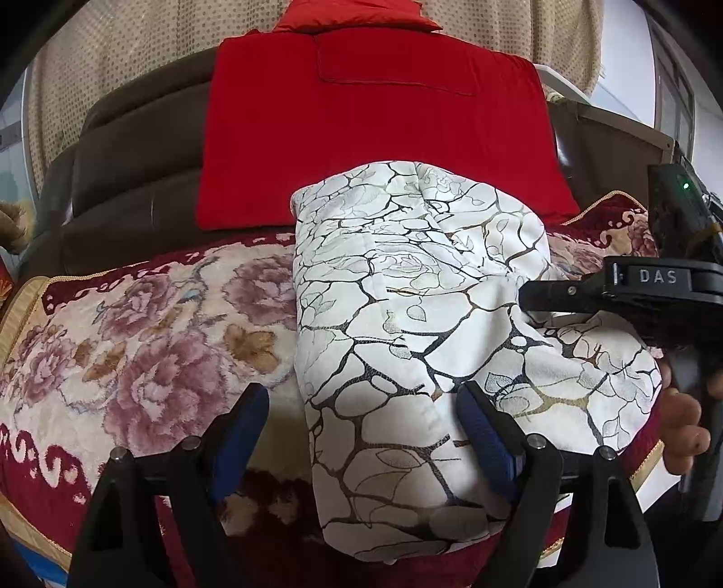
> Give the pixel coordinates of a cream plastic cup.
There isn't a cream plastic cup in this view.
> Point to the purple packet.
I can't see the purple packet here.
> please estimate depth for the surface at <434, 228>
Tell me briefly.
From the lens, the surface at <434, 228> is about 0.218 m away.
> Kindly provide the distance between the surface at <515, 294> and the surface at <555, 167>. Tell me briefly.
The real-world distance between the surface at <515, 294> and the surface at <555, 167> is approximately 0.680 m.
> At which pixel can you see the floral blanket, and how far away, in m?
<136, 339>, 0.231 m
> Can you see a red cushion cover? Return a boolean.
true
